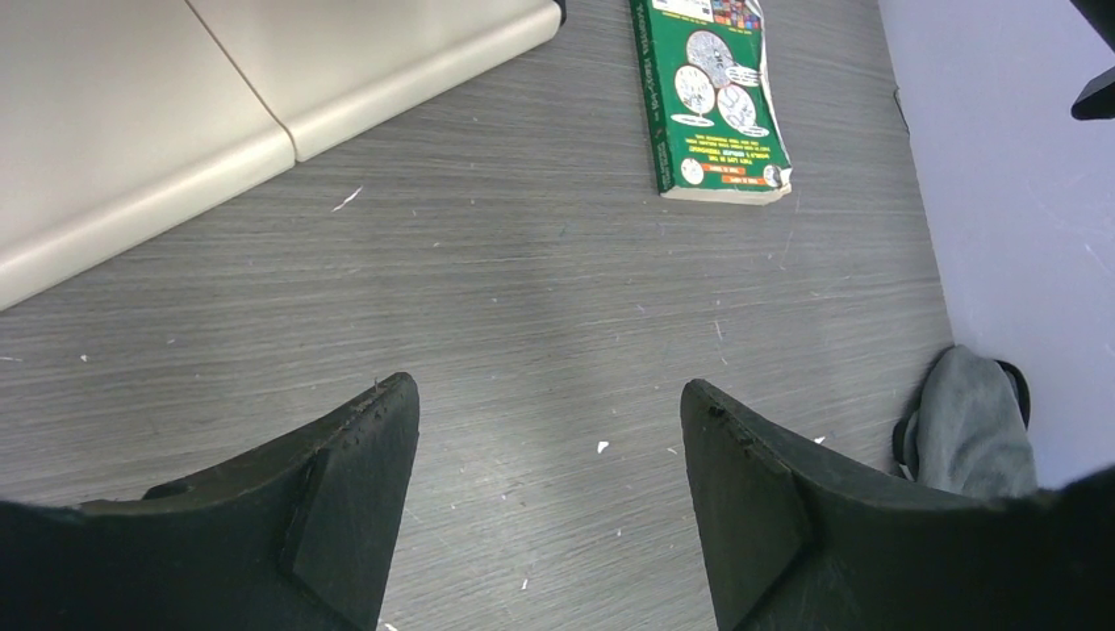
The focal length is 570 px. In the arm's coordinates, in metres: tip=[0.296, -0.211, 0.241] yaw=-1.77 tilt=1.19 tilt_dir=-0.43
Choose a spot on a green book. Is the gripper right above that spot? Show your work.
Green book: pixel (722, 161)
Where the gripper would land: (369, 431)
Error right in the image ~ 0.268 m
Error up in the image ~ 0.234 m
Image right, in the arm's axes = (cos(yaw), sin(yaw)) = (cos(-1.77), sin(-1.77)) = (-0.198, -0.980)
Image up, in the arm's axes = (-sin(yaw), cos(yaw)) = (0.980, -0.198)
Move = error right * image right + error up * image up = 0.268 * (-0.198, -0.980) + 0.234 * (0.980, -0.198) = (0.176, -0.309) m
New position = tip + move = (0.296, -0.211) + (0.176, -0.309) = (0.472, -0.520) m
Length of the move = sqrt(0.176**2 + (-0.309)**2) = 0.356 m
Lined up (within 0.02 m)? 0.356 >= 0.02, so no
